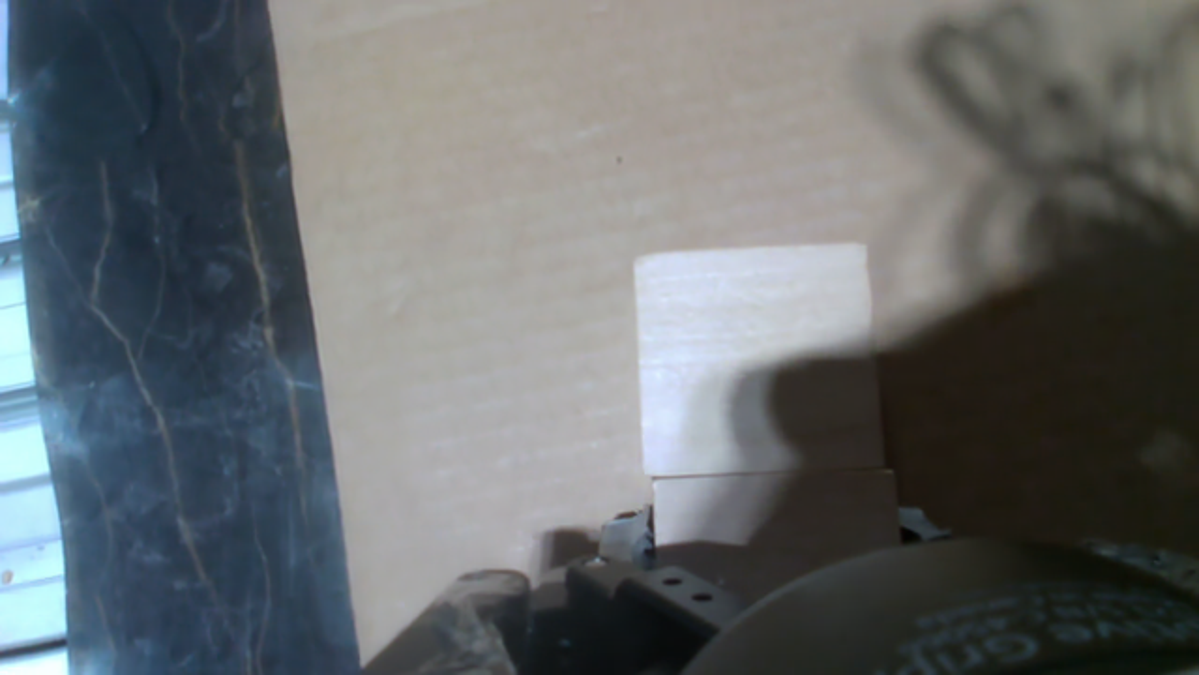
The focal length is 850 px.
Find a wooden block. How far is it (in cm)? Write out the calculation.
Pixel: (759, 387)
Endpoints: (639, 365), (871, 355)
Apparent span = √((871 - 639)² + (365 - 355)²) = 232 px
Real span ≈ 4.8 cm
Distance from the camera = focal length × real span / apparent span = 850 × 4.8 / 232 = 17.6 cm
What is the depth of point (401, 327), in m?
0.237
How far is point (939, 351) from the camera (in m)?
0.226
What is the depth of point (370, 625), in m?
0.227
